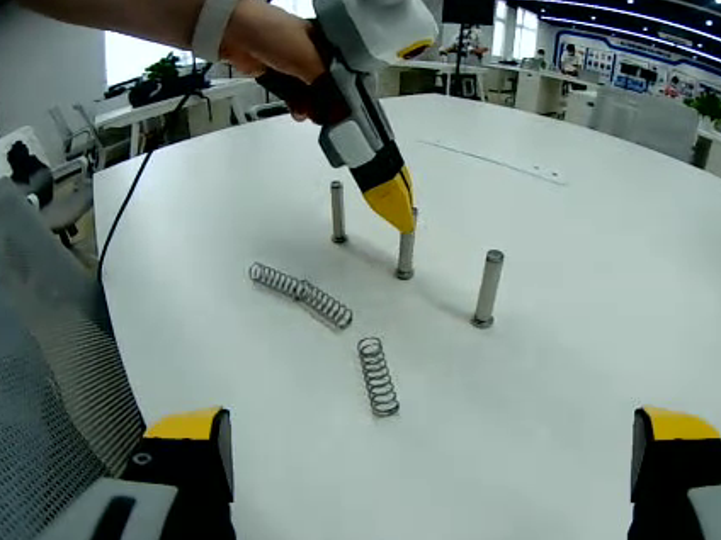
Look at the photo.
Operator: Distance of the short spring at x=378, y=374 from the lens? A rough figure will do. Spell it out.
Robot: Twenty-one centimetres.
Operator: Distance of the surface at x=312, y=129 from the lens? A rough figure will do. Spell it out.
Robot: Seventy-four centimetres.
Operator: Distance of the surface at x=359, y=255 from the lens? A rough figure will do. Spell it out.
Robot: Thirty-three centimetres.
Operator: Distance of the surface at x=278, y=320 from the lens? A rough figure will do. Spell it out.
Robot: Twenty-six centimetres.
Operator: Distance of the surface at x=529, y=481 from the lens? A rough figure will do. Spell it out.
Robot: Fifteen centimetres.
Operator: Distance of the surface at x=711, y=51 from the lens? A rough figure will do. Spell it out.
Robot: Three hundred six centimetres.
